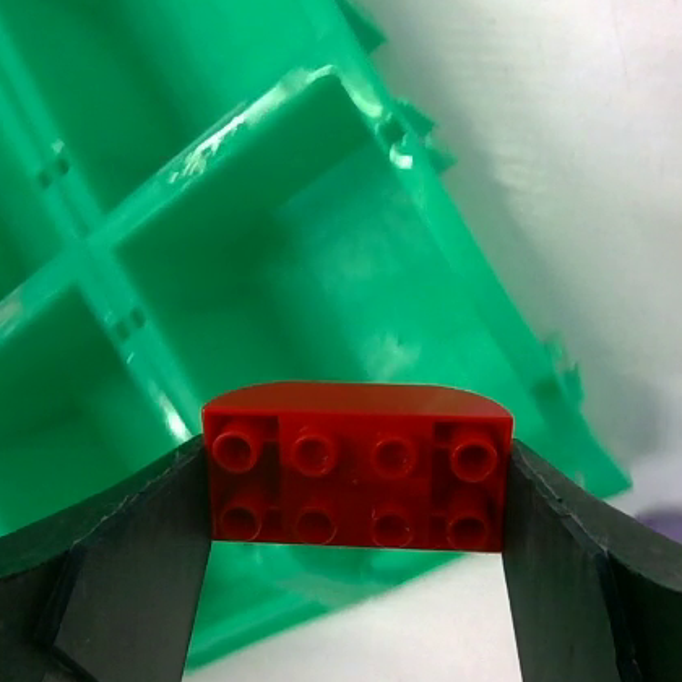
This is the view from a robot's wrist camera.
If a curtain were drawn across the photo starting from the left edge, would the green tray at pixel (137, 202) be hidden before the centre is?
yes
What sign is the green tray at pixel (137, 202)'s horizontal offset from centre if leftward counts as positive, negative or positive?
positive
